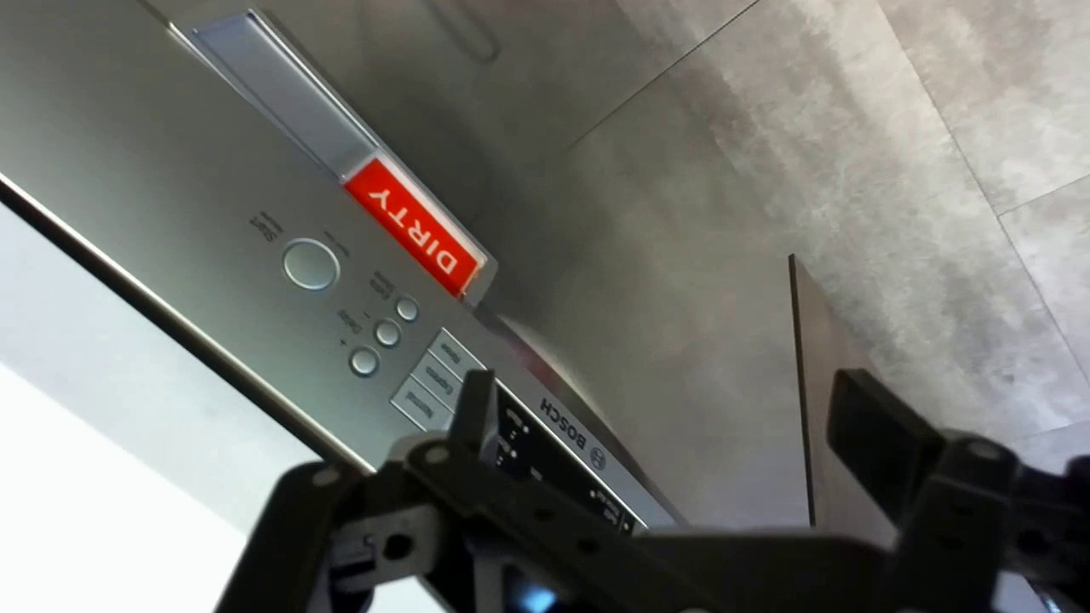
How broad is the round silver Start button at column 312, row 263 in cm?
roughly 2.2 centimetres
Hey, which is nearer the camera, the round silver Start button at column 312, row 263 or the red rectangular DIRTY label at column 415, row 226?
the round silver Start button
